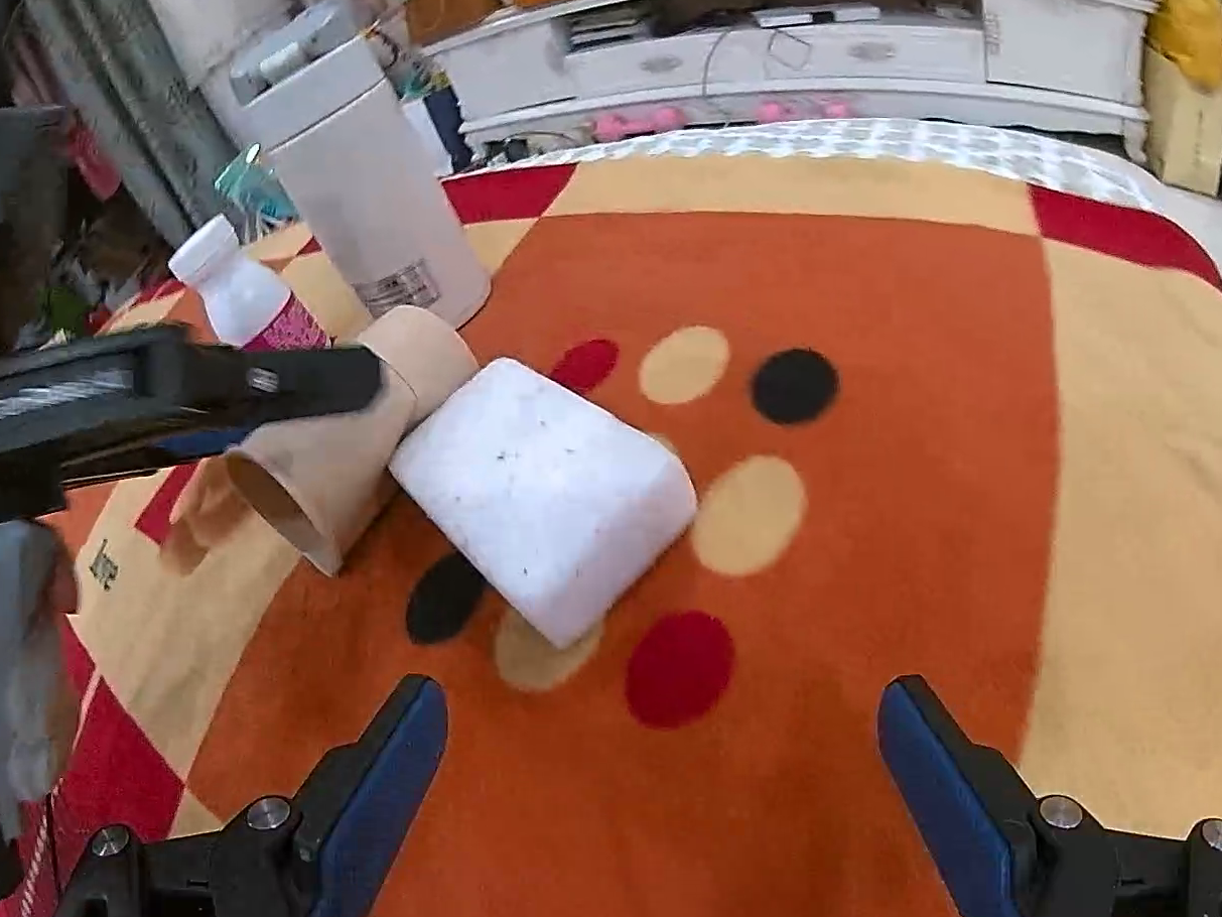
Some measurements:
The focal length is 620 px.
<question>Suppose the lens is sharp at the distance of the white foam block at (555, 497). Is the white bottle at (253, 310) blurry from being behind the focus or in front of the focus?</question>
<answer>Behind the focus</answer>
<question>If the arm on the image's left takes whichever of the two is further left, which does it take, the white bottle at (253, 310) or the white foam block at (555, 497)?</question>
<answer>The white bottle</answer>
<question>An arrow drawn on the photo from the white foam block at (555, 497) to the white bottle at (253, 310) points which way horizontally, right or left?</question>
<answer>Left</answer>
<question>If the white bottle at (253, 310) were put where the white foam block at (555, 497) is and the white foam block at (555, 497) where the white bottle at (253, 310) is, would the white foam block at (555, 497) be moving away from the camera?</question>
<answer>Yes</answer>
